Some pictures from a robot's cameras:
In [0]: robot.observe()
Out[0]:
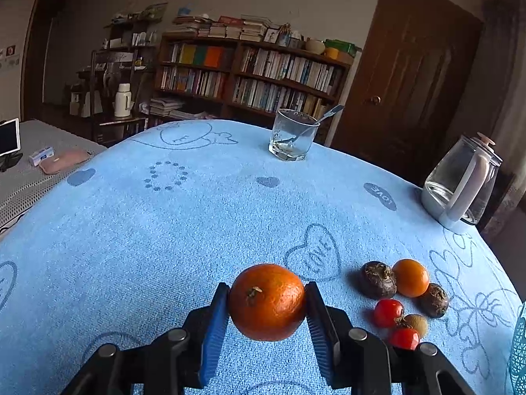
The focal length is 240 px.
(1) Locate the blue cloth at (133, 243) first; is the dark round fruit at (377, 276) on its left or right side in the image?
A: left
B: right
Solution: B: right
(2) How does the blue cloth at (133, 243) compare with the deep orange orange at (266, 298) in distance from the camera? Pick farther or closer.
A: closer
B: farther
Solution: B: farther
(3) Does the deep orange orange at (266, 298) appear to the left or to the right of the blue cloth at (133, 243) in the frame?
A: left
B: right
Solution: B: right
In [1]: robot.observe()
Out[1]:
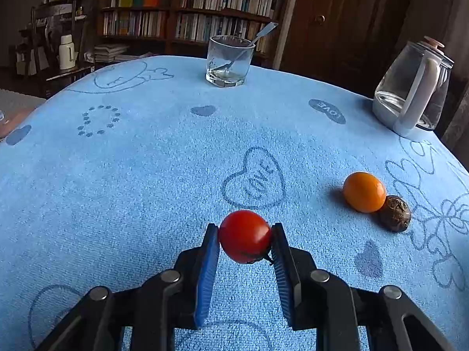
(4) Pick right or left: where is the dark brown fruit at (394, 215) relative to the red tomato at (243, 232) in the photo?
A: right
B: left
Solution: A: right
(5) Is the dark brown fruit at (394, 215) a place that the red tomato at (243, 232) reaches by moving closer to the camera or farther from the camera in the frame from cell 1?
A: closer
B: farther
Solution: B: farther
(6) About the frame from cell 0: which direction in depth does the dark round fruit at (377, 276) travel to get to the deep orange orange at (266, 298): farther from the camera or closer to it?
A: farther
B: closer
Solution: B: closer
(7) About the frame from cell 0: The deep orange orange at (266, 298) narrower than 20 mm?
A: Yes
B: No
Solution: B: No
